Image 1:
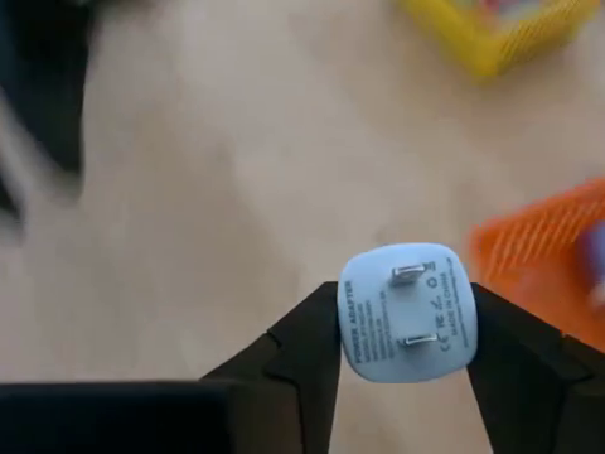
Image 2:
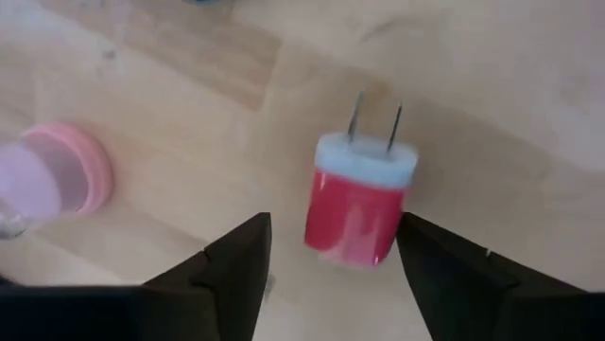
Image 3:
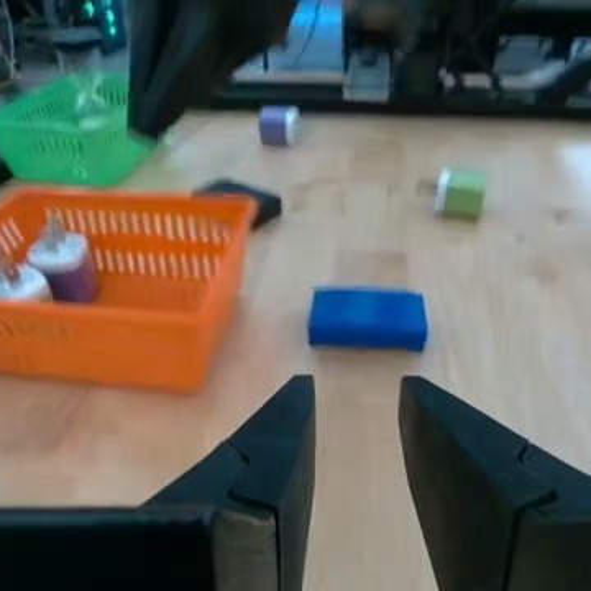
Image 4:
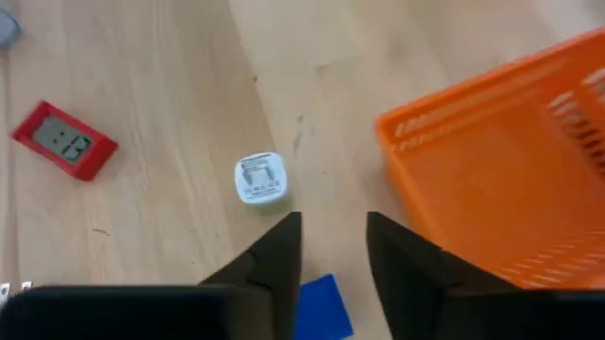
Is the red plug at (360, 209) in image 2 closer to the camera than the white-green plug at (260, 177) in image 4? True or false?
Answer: true
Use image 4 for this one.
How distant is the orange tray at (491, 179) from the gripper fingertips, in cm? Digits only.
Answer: 14.9
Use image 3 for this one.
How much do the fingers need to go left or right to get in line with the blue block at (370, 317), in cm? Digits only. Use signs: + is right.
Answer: +2.3
